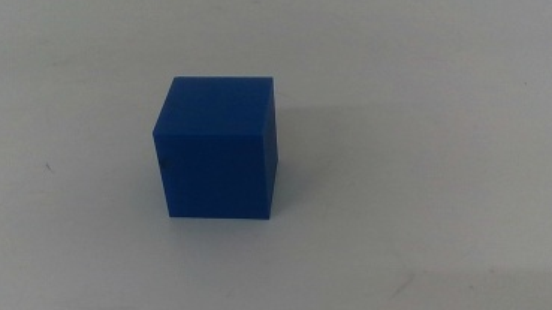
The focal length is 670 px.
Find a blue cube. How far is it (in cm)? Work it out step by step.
Location: (216, 129)
Edges: (215, 78), (215, 217)
Size in pixels = 217 - 78 = 139 px
Physical size ≈ 7.0 cm
Distance = focal length * physical size / size in pixels = 670 * 7.0 / 139 = 33.7 cm
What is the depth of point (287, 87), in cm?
43.1
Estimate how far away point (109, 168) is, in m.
0.374
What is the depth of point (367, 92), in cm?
41.9
